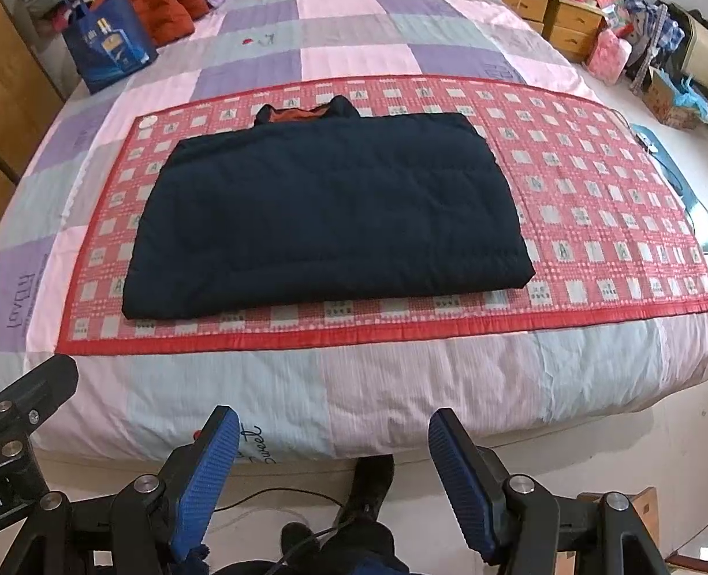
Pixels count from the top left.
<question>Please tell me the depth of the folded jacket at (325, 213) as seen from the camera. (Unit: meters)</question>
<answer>about 0.512 m</answer>
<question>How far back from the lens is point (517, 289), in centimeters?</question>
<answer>about 50.9 cm</answer>
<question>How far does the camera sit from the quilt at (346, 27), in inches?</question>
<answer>about 36.2 in</answer>
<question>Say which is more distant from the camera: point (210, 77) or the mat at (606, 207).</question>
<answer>point (210, 77)</answer>
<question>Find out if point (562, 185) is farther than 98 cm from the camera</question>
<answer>no</answer>
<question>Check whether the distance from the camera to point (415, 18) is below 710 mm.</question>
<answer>no</answer>
